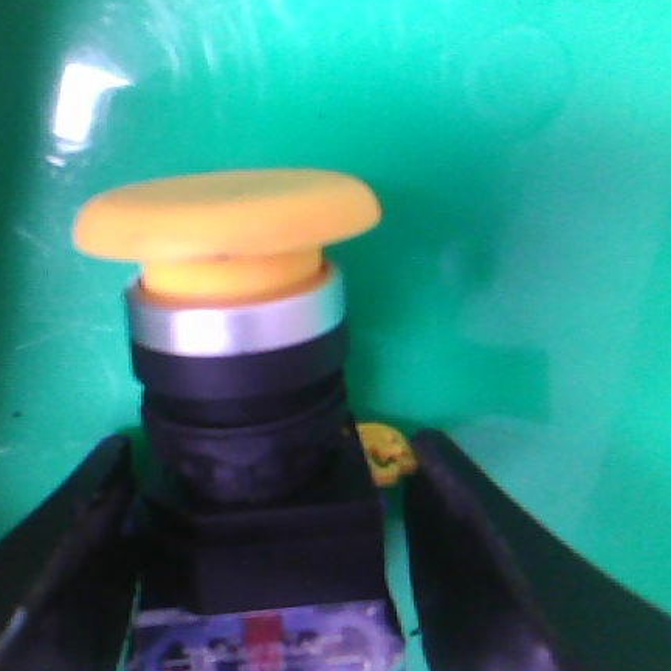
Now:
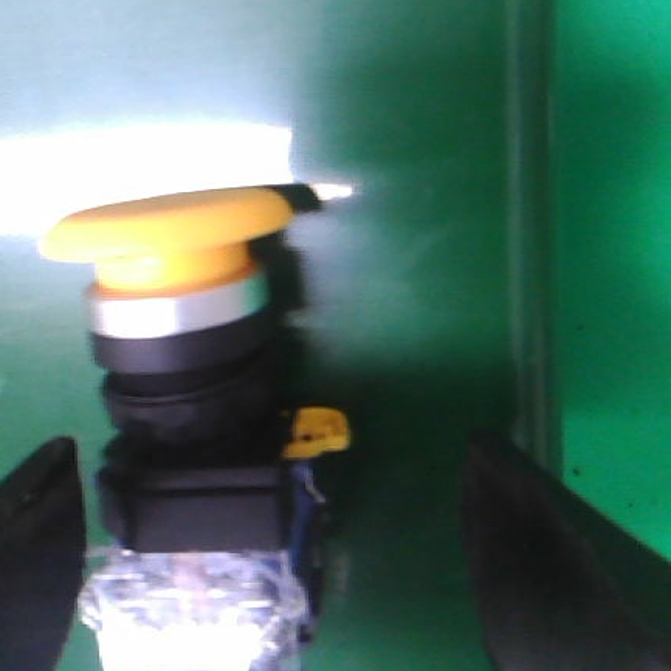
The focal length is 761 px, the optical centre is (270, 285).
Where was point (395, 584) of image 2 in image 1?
out of view
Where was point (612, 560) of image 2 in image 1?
on the gripper
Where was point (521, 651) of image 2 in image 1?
on the gripper
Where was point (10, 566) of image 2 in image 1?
on the gripper
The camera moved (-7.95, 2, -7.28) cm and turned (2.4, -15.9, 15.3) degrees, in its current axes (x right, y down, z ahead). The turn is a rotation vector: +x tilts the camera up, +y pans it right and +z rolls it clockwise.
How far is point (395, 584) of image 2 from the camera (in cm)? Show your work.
Match in image 1: out of view, so can't triangulate
Estimated depth ~ 14.9 cm
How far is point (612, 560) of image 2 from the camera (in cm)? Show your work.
Match in image 1: it moves with the camera, so can't triangulate
Estimated depth ~ 7.9 cm
